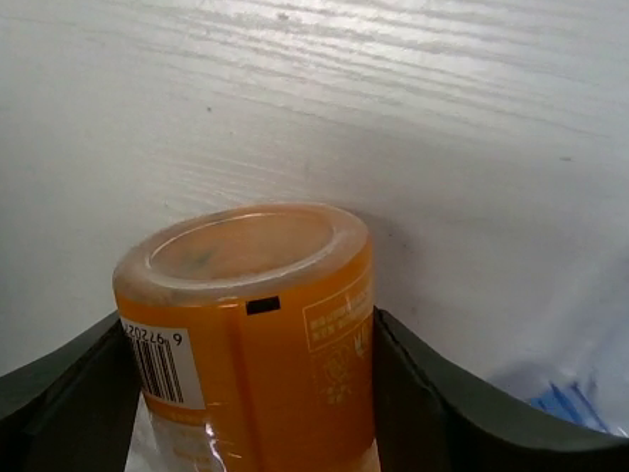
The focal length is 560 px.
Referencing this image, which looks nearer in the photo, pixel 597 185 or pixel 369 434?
pixel 369 434

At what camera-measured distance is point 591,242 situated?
0.602ft

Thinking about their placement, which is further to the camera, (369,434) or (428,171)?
(428,171)

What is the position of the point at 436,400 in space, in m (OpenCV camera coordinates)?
(0.019, 0.025, 0.086)

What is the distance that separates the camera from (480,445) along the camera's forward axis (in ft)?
0.22

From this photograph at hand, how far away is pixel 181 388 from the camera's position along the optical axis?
0.375 ft

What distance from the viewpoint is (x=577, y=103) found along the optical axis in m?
0.17

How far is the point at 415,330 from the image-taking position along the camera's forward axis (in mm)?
196

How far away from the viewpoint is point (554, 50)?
0.565 feet

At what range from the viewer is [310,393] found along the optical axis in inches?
4.53

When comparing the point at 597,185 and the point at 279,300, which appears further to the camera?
the point at 597,185

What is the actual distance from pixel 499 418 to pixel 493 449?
0.02 m

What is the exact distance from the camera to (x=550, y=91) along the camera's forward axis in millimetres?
175

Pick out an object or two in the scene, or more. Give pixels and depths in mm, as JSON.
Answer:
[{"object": "orange bottle", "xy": [253, 378], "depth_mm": 110}]

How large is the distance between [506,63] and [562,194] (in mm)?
45

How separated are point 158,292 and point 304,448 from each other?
4.6cm

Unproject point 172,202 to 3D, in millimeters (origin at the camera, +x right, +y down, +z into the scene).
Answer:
(-50, -12, 194)

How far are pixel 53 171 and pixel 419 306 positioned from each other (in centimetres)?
13.9
